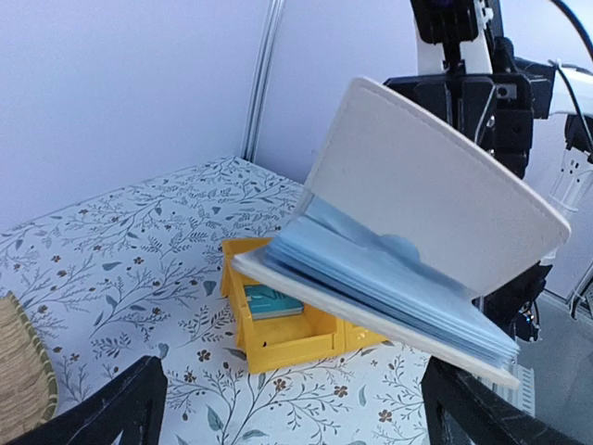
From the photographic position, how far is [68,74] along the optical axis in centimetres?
41.3

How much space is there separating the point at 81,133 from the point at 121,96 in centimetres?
10.9

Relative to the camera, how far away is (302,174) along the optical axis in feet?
2.963

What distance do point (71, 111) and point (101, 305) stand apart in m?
0.353

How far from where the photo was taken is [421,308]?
0.081 metres

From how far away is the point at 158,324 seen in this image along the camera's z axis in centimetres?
36.2

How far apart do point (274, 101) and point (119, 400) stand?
0.891 metres

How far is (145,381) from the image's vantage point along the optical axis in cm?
8.5

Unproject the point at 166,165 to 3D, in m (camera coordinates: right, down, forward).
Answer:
(-0.309, -0.128, 0.720)

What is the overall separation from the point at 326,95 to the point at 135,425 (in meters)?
0.818

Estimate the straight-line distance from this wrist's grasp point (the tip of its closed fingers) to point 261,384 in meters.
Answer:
0.271

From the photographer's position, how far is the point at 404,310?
3.20 inches

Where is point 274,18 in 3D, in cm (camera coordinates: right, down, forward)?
(-5.2, -55.5, 75.8)

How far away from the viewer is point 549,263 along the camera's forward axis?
15.90 inches

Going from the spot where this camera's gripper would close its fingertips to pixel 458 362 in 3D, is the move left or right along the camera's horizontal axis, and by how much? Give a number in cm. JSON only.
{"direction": "right", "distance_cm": 4.7}

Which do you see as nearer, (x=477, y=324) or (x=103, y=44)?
(x=477, y=324)

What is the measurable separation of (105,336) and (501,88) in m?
0.455

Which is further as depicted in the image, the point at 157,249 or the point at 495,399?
the point at 157,249

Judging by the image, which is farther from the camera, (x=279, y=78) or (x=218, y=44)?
(x=279, y=78)

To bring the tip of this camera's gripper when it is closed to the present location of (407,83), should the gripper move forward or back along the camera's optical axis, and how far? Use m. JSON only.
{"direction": "forward", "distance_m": 0.085}

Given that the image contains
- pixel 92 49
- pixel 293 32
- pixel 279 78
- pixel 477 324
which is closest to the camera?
pixel 477 324

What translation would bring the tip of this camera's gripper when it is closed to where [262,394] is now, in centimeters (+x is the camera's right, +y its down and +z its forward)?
(-3.5, 14.5, 22.0)

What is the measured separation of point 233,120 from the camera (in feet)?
2.811

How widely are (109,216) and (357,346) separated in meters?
0.483

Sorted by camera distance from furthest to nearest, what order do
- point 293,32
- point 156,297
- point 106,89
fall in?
point 293,32 > point 106,89 > point 156,297

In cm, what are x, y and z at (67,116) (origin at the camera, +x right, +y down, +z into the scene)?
(-40.7, -18.3, 44.8)

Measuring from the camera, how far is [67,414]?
0.054m
